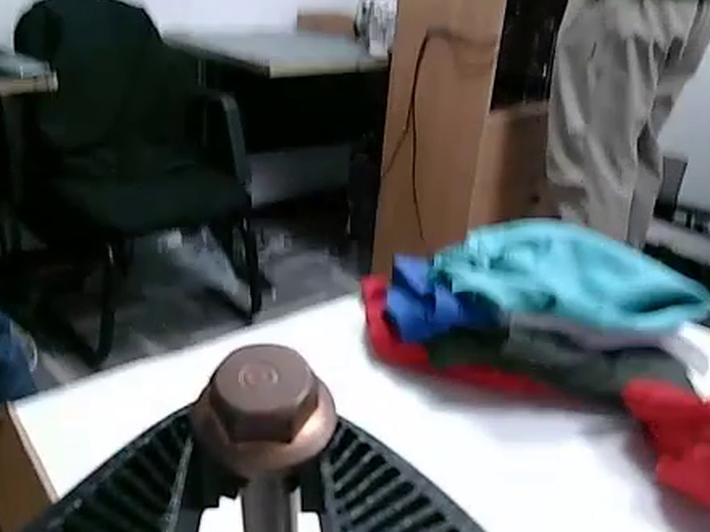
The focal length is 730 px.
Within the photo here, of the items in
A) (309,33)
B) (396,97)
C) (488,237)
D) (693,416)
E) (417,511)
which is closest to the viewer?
(417,511)

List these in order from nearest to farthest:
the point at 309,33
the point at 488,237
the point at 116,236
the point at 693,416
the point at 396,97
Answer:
the point at 693,416, the point at 488,237, the point at 116,236, the point at 396,97, the point at 309,33

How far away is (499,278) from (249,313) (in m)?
1.625

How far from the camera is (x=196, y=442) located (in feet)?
0.380

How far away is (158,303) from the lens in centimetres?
211.1

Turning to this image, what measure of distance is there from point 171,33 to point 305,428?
8.076 ft

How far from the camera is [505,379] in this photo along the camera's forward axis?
496mm

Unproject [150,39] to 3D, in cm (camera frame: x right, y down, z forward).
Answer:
(-56.9, -63.2, 202.0)

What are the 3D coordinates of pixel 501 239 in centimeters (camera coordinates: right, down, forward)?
(11.6, -2.1, 59.4)

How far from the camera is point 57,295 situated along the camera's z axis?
2101mm

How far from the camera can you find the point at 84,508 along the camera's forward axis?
0.097 meters

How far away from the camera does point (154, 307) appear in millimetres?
2089

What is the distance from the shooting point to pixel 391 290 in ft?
1.889

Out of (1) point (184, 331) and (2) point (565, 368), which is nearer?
(2) point (565, 368)

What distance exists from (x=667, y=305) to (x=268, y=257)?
2.014 metres

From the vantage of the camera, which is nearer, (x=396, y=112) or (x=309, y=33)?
(x=396, y=112)

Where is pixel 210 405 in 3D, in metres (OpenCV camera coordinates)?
(-0.024, 0.023, 0.120)

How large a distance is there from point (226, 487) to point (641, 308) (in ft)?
1.479

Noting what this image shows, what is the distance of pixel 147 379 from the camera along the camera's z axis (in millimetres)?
507

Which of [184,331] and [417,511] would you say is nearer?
[417,511]

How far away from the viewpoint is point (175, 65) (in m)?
2.058

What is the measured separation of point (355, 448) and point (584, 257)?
0.488m

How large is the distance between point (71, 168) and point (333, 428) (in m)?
1.908
